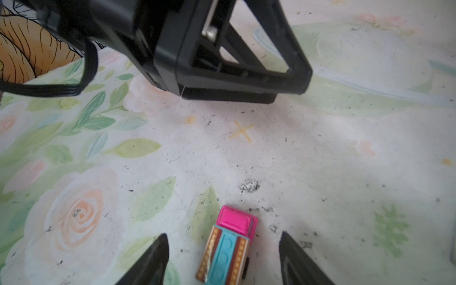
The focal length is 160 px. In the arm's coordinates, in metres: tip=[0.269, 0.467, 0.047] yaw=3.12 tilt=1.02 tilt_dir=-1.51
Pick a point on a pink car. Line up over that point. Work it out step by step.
Pink car: at (233, 219)
Spot straight below the gripper: (222, 242)
Offset right in the picture ≈ 0.007 m
Offset up in the picture ≈ 0.013 m
Picture right, in the arm's axes = (cos(yaw), sin(yaw)) = (cos(3.12), sin(3.12)) = (-1.000, 0.022)
Picture up, in the arm's axes = (-sin(yaw), cos(yaw)) = (-0.022, -1.000)
Move = offset right × picture right + offset up × picture up = 0.007 × (-1.000, 0.022) + 0.013 × (-0.022, -1.000) = (-0.007, -0.013) m
New position = tip + move = (0.269, 0.467) + (-0.007, -0.013) = (0.262, 0.454) m
Distance to move = √((-0.007)² + (-0.013)²) = 0.015 m
Lined up already (within 0.02 m)? 0.015 < 0.02, so yes
